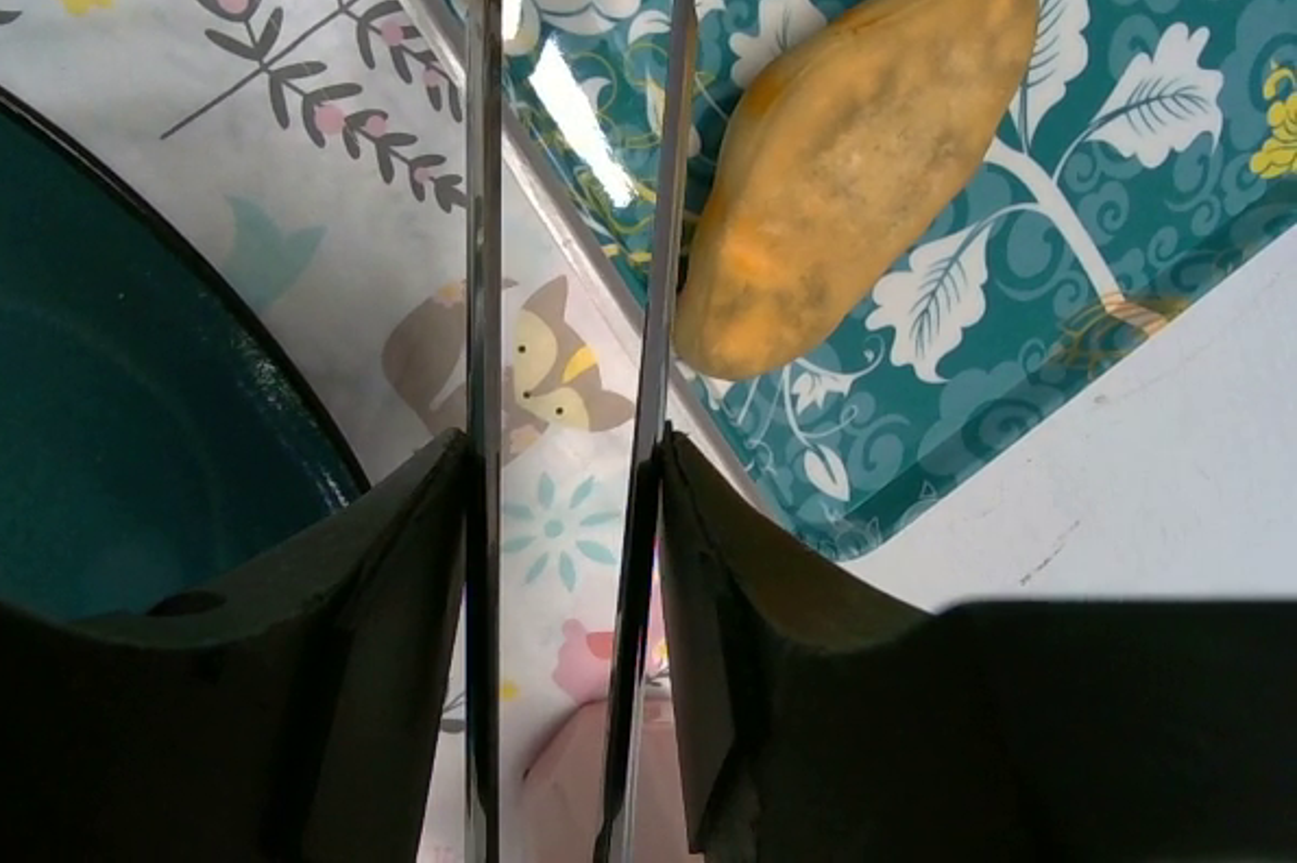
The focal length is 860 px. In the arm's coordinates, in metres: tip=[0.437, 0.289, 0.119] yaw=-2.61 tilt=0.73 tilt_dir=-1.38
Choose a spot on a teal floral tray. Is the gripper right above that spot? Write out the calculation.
Teal floral tray: at (1138, 171)
Going straight down, the gripper lands at: (477, 339)
Gap right in the image ≈ 0.224 m
Gap up in the image ≈ 0.049 m
Image right, in the arm's axes = (cos(yaw), sin(yaw)) = (cos(-2.61), sin(-2.61)) = (-0.862, -0.507)
Image up, in the arm's axes = (-sin(yaw), cos(yaw)) = (0.507, -0.862)
Move = gap right * image right + gap up * image up = 0.224 * (-0.862, -0.507) + 0.049 * (0.507, -0.862) = (-0.168, -0.156) m
Goal = tip + move = (0.437, 0.289) + (-0.168, -0.156) = (0.269, 0.133) m
Distance to move = sqrt((-0.168)^2 + (-0.156)^2) = 0.229 m
Lined up (within 0.02 m)? 0.229 >= 0.02, so no
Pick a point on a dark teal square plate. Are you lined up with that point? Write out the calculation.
Dark teal square plate: at (116, 439)
Going straight down, the gripper lands at: (477, 339)
Gap right in the image ≈ -0.091 m
Gap up in the image ≈ -0.017 m
Image right, in the arm's axes = (cos(yaw), sin(yaw)) = (cos(-2.61), sin(-2.61)) = (-0.862, -0.507)
Image up, in the arm's axes = (-sin(yaw), cos(yaw)) = (0.507, -0.862)
Move = gap right * image right + gap up * image up = -0.091 * (-0.862, -0.507) + (-0.017) * (0.507, -0.862) = (0.070, 0.061) m
Goal = tip + move = (0.437, 0.289) + (0.070, 0.061) = (0.507, 0.350) m
Distance to move = sqrt(0.070^2 + 0.061^2) = 0.093 m
Lined up (within 0.02 m)? 0.093 >= 0.02, so no
